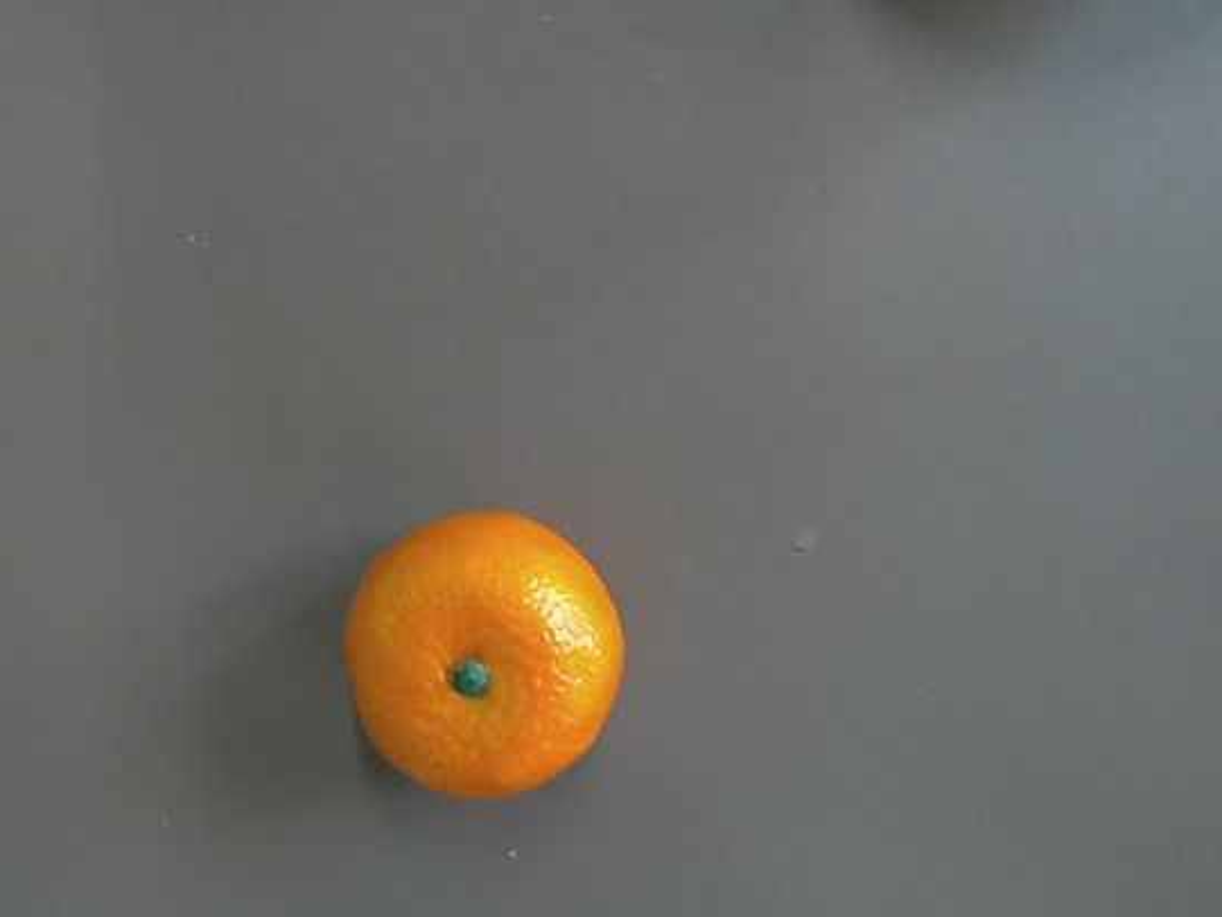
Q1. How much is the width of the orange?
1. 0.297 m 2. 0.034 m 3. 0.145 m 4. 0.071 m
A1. 4

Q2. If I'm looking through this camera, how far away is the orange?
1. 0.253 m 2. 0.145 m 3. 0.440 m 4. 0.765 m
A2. 1

